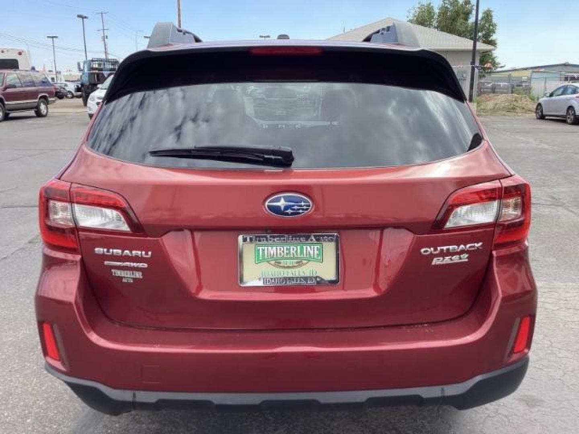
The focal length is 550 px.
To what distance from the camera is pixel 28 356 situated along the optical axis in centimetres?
351

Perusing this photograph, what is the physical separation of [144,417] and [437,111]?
6.89 feet

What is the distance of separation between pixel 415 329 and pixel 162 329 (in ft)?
3.17

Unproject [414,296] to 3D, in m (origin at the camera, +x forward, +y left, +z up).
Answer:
(2.08, -0.47, -0.30)

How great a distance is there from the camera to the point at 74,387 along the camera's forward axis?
2184mm

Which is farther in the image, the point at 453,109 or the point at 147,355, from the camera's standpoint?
the point at 453,109

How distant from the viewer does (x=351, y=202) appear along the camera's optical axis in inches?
78.7

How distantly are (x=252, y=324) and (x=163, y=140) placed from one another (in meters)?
0.80

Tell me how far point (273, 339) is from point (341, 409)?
38cm

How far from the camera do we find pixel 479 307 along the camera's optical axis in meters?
2.13

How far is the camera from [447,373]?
6.80 ft

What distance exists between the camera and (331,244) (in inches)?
80.2

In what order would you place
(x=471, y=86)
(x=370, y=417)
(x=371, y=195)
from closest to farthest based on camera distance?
(x=371, y=195), (x=370, y=417), (x=471, y=86)

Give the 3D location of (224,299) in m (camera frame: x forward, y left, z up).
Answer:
(2.04, 0.24, -0.31)

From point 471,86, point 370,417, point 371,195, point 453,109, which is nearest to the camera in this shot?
point 371,195

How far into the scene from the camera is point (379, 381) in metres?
2.05

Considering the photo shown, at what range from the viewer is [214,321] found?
6.81 ft

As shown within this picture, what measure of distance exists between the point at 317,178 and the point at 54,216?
1.04 metres

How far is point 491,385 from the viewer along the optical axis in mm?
2158

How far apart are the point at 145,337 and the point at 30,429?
3.91 ft

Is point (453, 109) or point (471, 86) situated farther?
point (471, 86)

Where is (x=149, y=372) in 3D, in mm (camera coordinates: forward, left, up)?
(2037, 519, -577)
